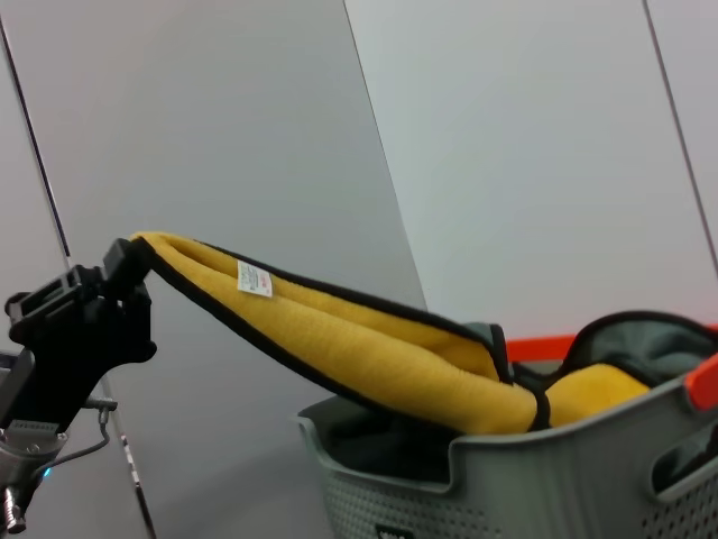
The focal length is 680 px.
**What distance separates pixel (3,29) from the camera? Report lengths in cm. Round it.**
73

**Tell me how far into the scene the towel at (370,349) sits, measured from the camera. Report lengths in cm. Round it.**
38

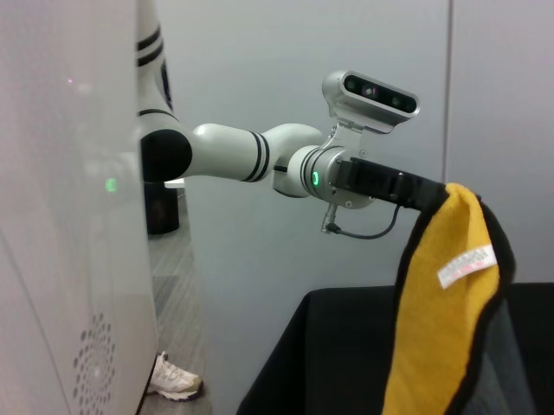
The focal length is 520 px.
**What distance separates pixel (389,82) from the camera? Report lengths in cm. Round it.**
73

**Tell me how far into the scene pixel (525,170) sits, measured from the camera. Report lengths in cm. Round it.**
76

